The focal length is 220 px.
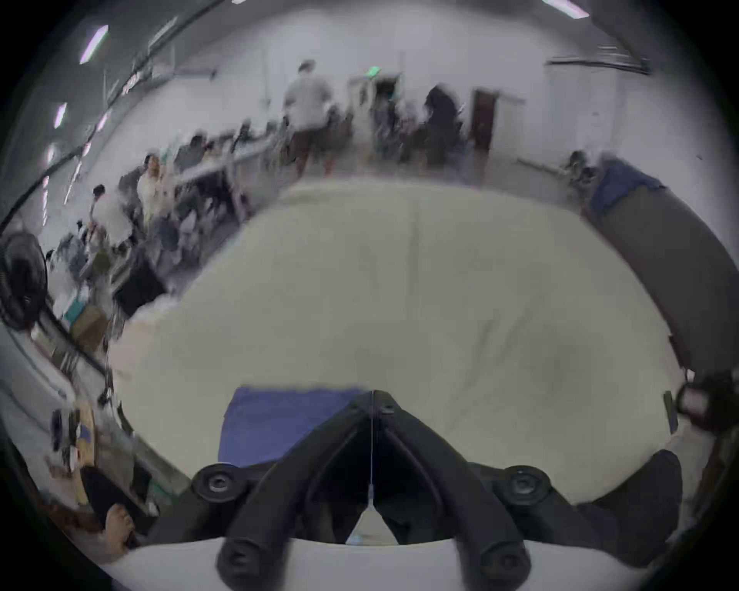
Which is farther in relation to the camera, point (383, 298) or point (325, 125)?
point (325, 125)

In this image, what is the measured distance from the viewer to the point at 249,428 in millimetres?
295

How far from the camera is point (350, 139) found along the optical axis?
14.722ft

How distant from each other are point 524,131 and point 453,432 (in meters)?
8.031

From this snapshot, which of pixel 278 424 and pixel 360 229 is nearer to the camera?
pixel 278 424

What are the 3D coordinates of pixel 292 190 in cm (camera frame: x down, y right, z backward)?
(-62.1, -45.2, -113.9)

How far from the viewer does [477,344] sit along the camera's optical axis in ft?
1.387

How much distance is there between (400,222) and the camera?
783mm

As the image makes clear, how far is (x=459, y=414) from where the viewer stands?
0.328m

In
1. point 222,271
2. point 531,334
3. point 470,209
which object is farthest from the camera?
point 470,209

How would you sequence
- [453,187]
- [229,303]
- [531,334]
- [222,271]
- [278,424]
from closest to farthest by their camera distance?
[278,424] < [531,334] < [229,303] < [222,271] < [453,187]

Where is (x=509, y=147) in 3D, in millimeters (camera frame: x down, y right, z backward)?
(-4603, 4335, -4856)

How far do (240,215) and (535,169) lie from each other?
8.152 meters

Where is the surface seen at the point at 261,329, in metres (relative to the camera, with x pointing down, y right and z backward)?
(0.078, -0.256, -0.475)

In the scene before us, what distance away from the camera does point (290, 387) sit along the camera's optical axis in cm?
37.4

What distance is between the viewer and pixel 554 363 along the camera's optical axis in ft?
1.203

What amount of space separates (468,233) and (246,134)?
5321 millimetres

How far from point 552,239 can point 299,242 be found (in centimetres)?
106.5

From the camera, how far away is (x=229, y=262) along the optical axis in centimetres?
67.4

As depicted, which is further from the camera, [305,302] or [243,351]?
[305,302]

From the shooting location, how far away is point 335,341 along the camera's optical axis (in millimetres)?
448

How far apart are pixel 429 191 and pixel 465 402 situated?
102.9 cm

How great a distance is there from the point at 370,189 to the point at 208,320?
3.099 ft
